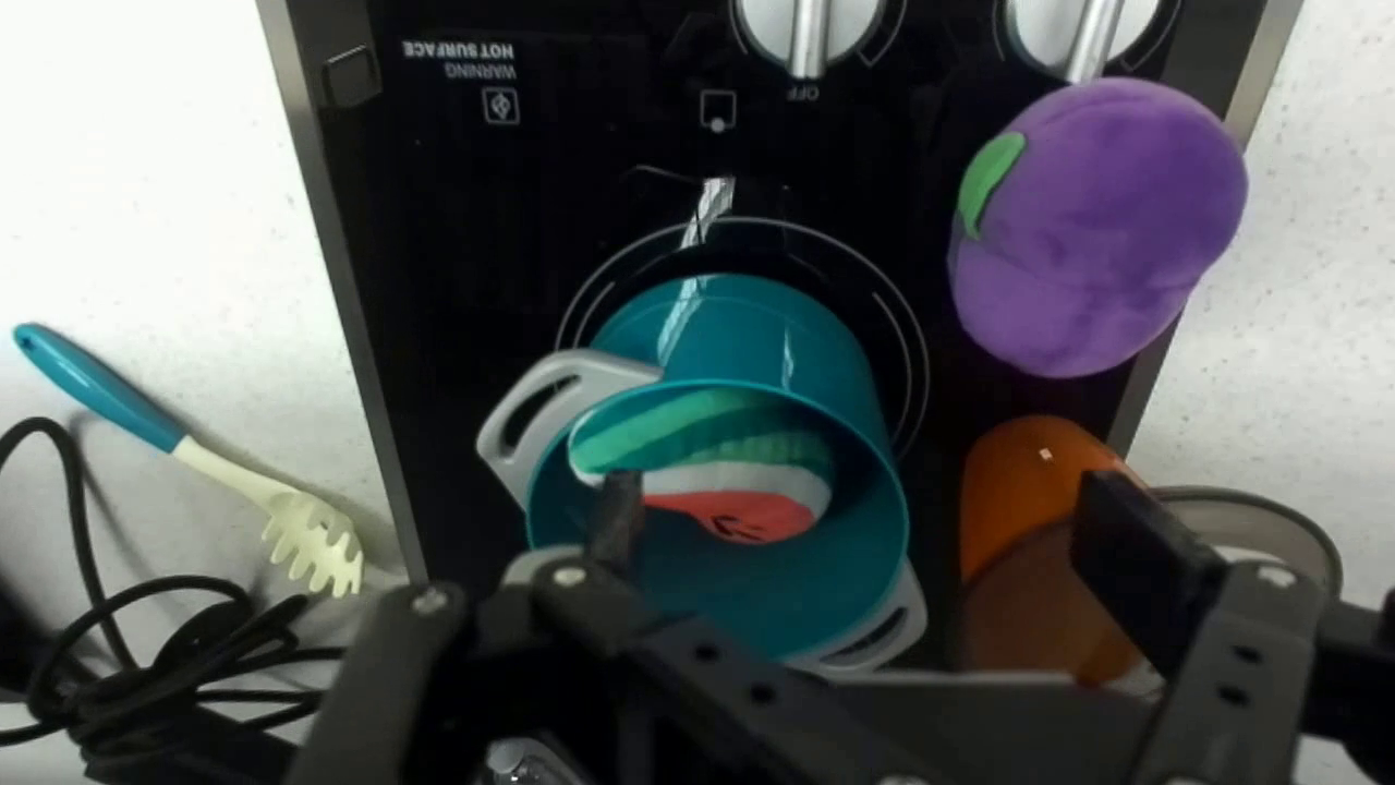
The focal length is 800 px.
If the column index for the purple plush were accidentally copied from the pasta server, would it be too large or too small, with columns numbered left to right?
too small
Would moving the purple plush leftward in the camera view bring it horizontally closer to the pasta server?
yes
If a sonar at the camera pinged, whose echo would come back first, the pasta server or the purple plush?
the purple plush
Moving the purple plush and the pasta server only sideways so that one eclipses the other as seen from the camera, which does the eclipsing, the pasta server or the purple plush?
the purple plush
